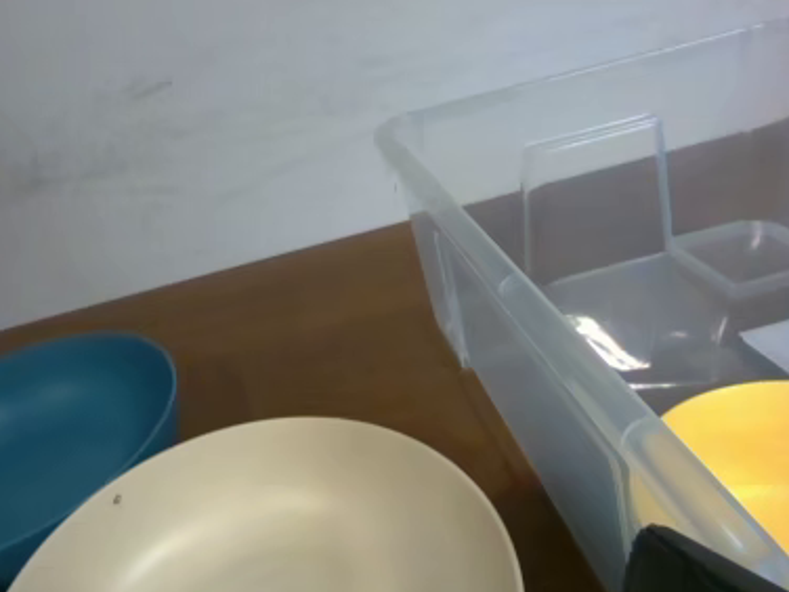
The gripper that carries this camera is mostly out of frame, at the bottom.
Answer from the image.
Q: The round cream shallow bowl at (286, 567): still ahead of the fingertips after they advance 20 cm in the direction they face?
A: No.
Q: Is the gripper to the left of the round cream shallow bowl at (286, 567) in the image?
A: No.
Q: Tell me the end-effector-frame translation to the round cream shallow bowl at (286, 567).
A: Left by 1.0 cm, down by 16.5 cm, forward by 16.1 cm.
